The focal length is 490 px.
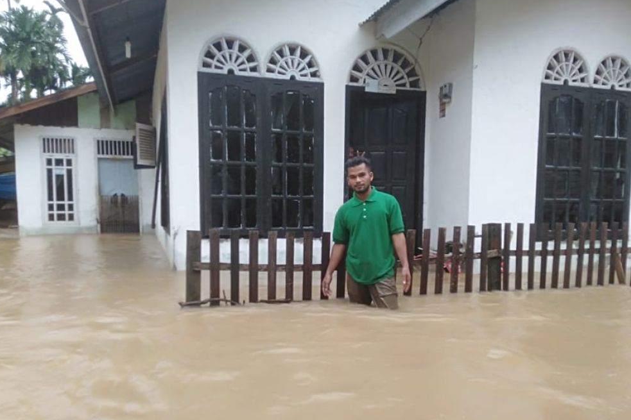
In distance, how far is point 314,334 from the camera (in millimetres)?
3810

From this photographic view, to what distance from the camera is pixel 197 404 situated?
8.70 ft

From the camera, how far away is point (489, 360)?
3.27 meters

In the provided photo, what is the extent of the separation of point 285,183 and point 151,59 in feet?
15.8

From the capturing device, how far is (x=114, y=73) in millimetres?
10088

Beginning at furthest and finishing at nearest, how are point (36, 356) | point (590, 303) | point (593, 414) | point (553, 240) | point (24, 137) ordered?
point (24, 137) > point (553, 240) > point (590, 303) > point (36, 356) > point (593, 414)

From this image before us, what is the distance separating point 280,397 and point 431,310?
2258 mm

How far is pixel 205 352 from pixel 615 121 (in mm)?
6783

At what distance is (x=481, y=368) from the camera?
10.3 feet

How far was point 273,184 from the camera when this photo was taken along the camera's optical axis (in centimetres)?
686

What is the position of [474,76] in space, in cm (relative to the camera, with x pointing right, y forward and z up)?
(211, 644, 177)

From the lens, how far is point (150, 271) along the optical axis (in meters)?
7.13

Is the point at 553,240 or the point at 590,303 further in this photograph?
the point at 553,240

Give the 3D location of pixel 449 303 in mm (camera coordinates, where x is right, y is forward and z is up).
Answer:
(1349, 4857, -946)

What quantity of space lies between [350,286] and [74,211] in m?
11.1

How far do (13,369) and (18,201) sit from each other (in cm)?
1116

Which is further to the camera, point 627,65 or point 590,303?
point 627,65

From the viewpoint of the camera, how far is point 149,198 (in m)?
13.6

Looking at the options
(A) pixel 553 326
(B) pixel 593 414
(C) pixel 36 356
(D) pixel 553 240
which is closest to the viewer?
(B) pixel 593 414

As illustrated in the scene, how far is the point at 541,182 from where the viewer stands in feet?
22.4

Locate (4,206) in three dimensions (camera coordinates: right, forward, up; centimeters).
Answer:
(-1236, 2011, 14)

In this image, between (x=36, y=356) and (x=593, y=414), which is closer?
(x=593, y=414)

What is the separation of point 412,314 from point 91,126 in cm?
1160
